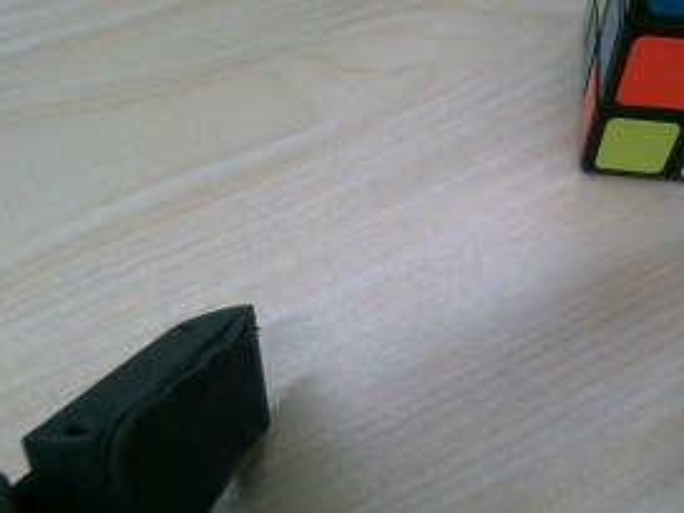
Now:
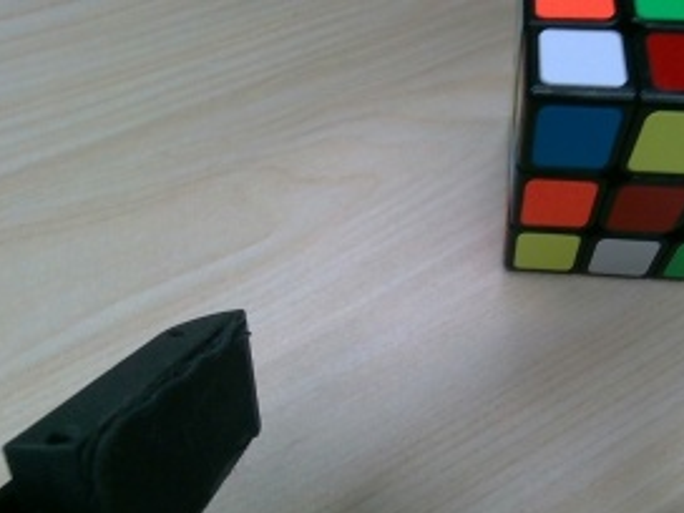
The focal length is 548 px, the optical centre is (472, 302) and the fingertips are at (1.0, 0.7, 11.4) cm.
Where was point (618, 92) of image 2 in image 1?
out of view
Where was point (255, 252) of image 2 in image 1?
[295, 143]
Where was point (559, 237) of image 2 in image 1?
[656, 125]
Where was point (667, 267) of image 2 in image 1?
out of view
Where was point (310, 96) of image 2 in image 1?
out of view
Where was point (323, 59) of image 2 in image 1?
out of view
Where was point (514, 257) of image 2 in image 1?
[596, 153]
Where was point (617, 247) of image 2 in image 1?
out of view
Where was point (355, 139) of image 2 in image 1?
[410, 29]
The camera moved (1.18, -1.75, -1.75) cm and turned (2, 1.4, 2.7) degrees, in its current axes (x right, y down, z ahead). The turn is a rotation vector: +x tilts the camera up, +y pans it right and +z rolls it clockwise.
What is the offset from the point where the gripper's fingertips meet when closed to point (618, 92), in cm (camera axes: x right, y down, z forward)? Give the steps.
Match in image 1: out of view, so can't triangulate
Depth ~ 9.1 cm
Right of the camera = (x - centre x) * depth / focal length = (618 - 472) * 9.1 / 548 = 2.4 cm
Down from the camera = (y - centre y) * depth / focal length = (92 - 302) * 9.1 / 548 = -3.5 cm
From the fingertips = (right, down, depth) - fingertips = (2.4, -3.5, 9.1) - (1.0, 0.7, 11.4) = (1.4, -4.2, -2.3) cm
Between the fingers? no
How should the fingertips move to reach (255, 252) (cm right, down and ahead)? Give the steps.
Match in image 1: (295, 143)
Lens distortion: small
Without the rotation = (295, 143) rotated by (-2, -1.4, -2.7) degrees = (275, 171)
Parallax in y = 171 - 252 = -81 px
Pixels from centre = 171 - 302 = -131 px
Depth = (focal length * move down - pixels from centre * move ahead) / parallax = (548 * (-1.75) - (-131) * (-1.75)) / (-81) = (-959 - 229.25) / (-81) = -1188.25 / (-81) = 14.7 cm
Right of the camera = (x - centre x) * depth / focal length = (255 - 472) * 14.7 / 548 = -5.8 cm
Down from the camera = (y - centre y) * depth / focal length = (252 - 302) * 14.7 / 548 = -1.3 cm
From the fingertips = (right, down, depth) - fingertips = (-5.8, -1.3, 14.7) - (1.0, 0.7, 11.4) = (-6.8, -2.0, 3.3) cm
Between the fingers? no
